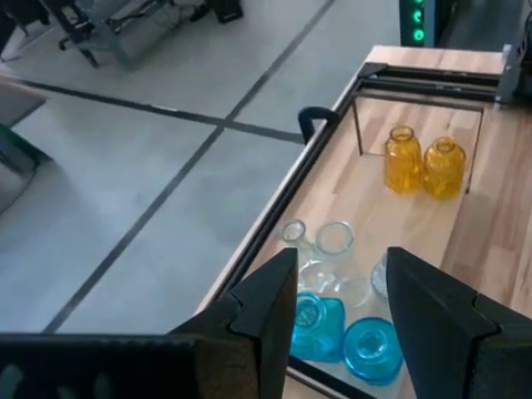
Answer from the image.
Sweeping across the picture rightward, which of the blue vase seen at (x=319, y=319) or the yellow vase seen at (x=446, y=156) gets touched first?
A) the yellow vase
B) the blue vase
B)
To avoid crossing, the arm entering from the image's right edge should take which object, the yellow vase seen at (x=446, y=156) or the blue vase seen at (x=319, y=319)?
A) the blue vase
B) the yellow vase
B)
